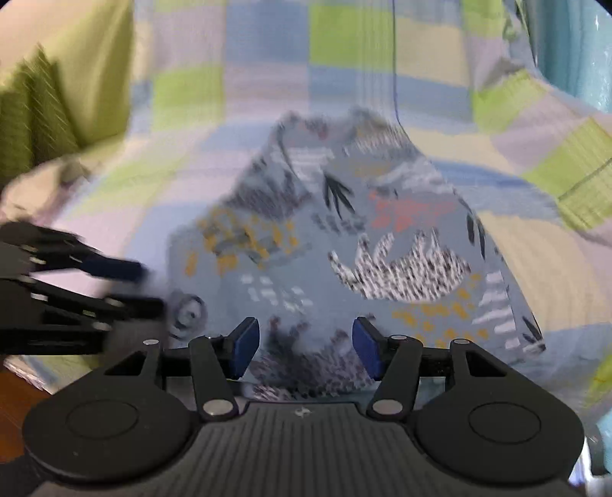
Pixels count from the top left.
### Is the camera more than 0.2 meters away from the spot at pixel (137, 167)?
yes

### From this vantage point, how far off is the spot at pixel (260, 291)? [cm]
18.0 centimeters

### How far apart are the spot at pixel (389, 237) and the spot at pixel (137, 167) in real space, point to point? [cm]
36.9 centimeters

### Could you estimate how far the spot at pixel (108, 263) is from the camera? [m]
0.172 meters

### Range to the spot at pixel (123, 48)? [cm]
41.4 centimeters

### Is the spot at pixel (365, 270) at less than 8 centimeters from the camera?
no

